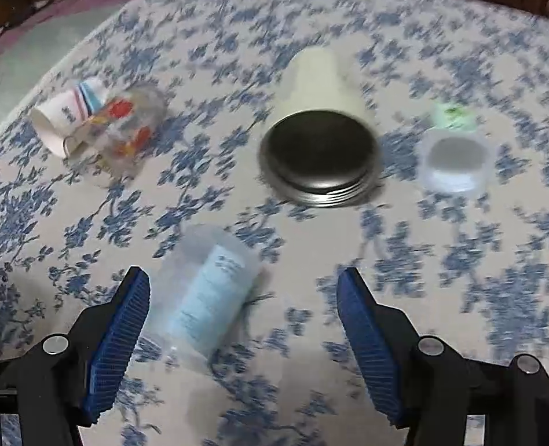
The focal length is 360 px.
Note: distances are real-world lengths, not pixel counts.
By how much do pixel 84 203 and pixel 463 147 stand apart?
33.7cm

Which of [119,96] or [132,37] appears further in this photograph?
[132,37]

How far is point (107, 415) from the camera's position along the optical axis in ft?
0.65

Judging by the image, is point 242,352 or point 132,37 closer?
point 242,352

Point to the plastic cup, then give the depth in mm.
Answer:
(207,292), 185 mm

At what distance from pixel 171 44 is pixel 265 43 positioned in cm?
15.1

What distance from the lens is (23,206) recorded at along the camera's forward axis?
1.037 feet

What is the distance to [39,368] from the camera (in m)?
0.06

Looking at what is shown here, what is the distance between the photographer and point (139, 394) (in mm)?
208

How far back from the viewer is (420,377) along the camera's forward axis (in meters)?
0.07

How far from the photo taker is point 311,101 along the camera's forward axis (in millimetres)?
224

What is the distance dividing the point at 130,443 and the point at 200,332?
10.3 centimetres

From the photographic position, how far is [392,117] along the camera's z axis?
33.7 cm

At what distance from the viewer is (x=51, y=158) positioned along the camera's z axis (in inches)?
14.02

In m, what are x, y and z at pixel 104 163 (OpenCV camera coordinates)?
(-0.174, -0.059, 0.333)

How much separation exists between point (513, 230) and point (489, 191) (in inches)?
1.71

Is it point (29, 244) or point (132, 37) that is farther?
point (132, 37)

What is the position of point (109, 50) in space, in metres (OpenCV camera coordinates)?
(-0.278, -0.288, 0.506)
